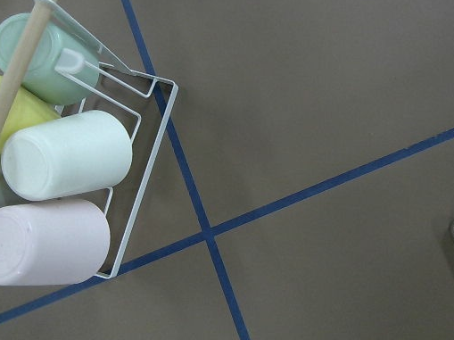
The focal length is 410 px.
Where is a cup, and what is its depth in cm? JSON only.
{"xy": [53, 242], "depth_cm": 31.7}
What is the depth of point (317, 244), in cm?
43.6
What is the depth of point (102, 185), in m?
0.370
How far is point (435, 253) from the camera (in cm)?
42.2
